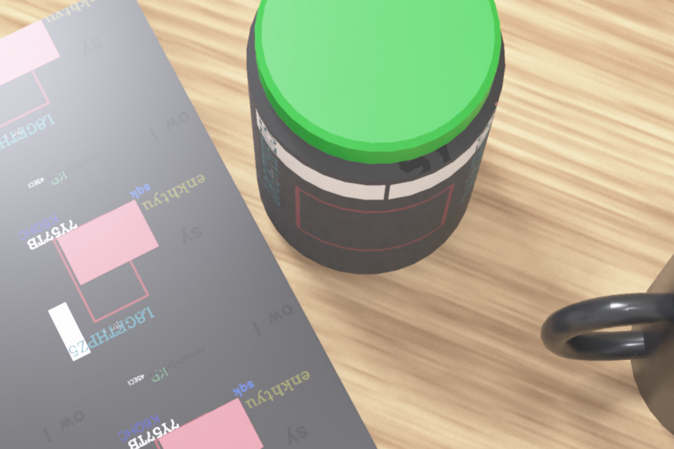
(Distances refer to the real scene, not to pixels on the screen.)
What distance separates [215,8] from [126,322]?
123 millimetres

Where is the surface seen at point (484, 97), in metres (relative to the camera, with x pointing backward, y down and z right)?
(-0.524, -0.036, 0.042)

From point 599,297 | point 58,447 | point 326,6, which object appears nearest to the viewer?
point 326,6

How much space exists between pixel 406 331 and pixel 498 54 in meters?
0.144

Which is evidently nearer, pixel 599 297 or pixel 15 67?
pixel 599 297

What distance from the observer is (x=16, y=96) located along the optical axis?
64.8 cm

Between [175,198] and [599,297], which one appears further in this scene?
[175,198]

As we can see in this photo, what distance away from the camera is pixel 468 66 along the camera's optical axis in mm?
522

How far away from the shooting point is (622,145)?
2.160ft

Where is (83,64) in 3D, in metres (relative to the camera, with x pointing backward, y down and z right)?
(-0.652, -0.057, -0.089)

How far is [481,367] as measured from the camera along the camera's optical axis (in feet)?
2.085

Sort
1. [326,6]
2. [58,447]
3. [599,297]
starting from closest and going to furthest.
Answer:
1. [326,6]
2. [599,297]
3. [58,447]

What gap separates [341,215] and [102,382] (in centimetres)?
10.9

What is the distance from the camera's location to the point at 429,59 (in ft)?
1.715

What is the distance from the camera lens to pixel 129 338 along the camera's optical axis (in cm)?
62.5

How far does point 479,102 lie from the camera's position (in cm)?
52.1

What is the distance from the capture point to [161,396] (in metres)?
0.620

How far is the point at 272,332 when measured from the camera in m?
0.626

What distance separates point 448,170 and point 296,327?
4.21 inches

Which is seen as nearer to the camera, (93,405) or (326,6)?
(326,6)

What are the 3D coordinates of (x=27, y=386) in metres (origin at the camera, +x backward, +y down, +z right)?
(-0.620, 0.054, -0.104)

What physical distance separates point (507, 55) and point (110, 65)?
0.142m

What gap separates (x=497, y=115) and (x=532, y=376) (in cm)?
9.5
